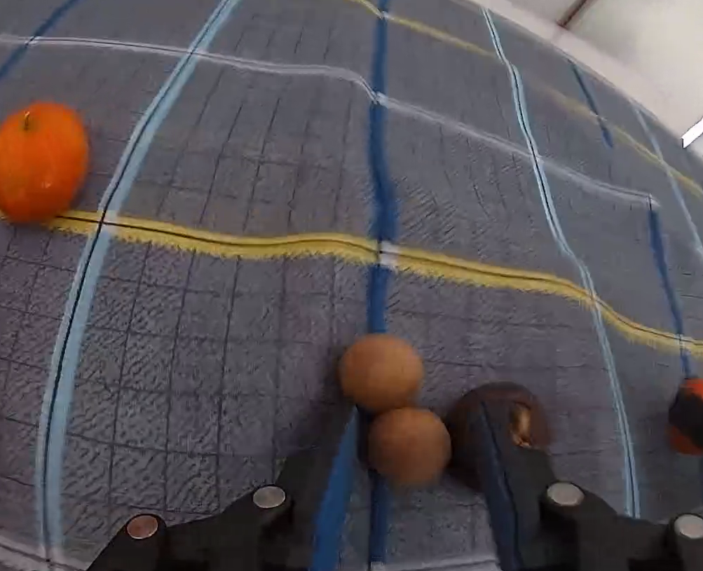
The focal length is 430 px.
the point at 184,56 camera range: 18.2 centimetres
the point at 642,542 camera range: 5.2 centimetres
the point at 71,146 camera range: 11.7 centimetres
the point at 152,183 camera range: 14.5 centimetres
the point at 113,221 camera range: 13.3 centimetres
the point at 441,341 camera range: 15.2 centimetres
